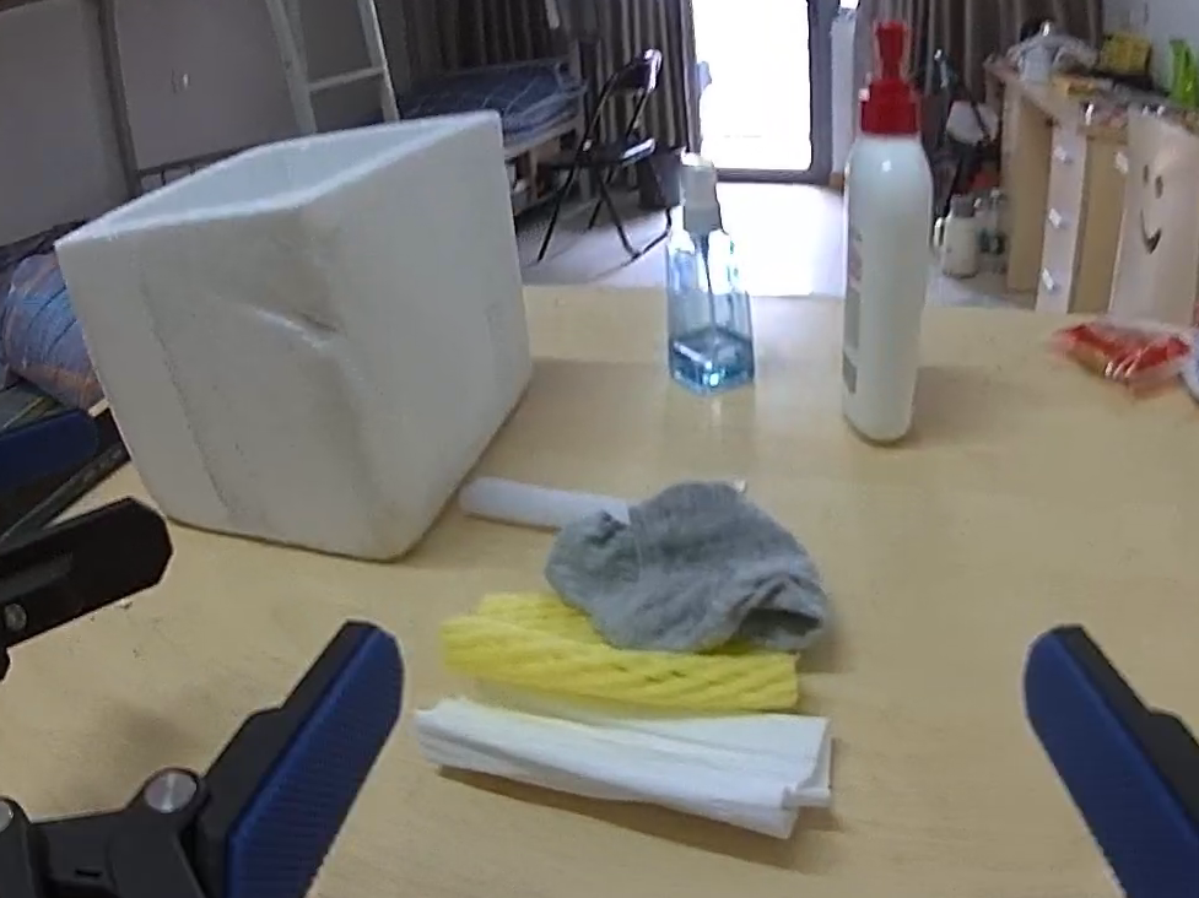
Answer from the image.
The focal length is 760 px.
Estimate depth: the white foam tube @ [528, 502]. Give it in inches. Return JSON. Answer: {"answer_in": 12.6}
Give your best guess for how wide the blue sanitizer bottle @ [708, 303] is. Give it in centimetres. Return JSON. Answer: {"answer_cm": 3.9}
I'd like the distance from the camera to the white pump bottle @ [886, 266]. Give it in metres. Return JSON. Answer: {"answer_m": 0.319}
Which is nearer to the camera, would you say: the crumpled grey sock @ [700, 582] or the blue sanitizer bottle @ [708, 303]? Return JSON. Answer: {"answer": "crumpled grey sock"}
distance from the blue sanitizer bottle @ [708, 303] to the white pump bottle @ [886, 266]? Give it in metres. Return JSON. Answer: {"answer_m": 0.111}
